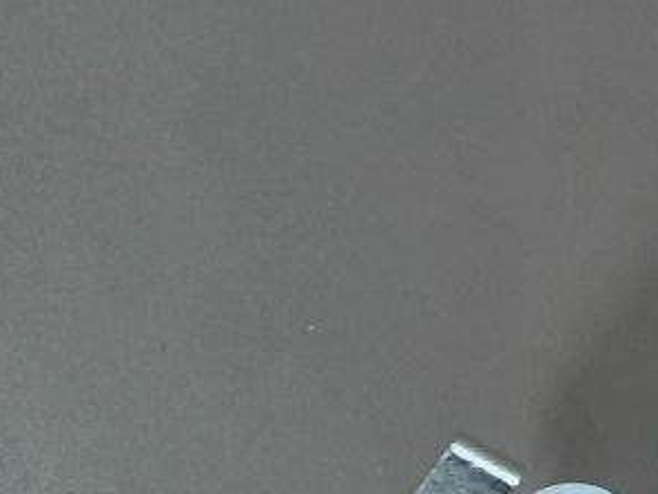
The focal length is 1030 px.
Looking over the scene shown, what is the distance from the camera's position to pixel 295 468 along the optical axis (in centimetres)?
22.5

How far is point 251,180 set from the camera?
0.220 m

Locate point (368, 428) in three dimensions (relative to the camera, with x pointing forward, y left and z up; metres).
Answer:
(0.220, -0.009, -0.038)

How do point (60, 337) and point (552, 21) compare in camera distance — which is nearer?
point (552, 21)

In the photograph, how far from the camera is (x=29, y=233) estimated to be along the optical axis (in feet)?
0.760

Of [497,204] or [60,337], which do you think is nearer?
[497,204]

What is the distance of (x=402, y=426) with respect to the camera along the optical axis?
0.718 ft

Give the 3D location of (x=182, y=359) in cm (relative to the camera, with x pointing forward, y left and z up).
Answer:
(22.8, 3.1, -2.4)

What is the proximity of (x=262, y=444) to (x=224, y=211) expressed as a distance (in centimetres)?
5.0

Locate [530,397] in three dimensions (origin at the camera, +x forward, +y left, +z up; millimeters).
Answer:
(212, -42, -31)

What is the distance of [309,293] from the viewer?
22.0 centimetres

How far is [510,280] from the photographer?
210mm

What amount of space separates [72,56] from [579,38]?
0.107 meters

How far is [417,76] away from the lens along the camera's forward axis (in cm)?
20.9

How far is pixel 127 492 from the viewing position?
234 millimetres

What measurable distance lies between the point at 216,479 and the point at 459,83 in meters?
0.100

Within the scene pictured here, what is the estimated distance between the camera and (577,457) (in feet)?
0.695

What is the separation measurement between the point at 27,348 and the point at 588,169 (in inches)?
4.98

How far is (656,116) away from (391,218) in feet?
0.191

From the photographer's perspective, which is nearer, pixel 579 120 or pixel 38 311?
pixel 579 120
